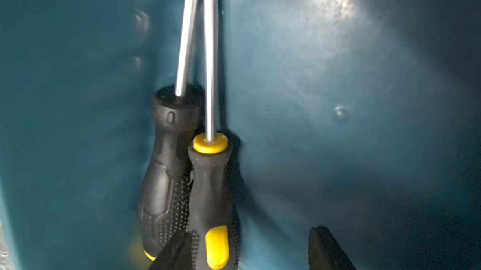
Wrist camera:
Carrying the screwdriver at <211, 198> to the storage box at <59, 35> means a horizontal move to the left in the frame.
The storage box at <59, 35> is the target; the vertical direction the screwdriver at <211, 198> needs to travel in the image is up.
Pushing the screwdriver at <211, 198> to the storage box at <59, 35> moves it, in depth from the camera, closer
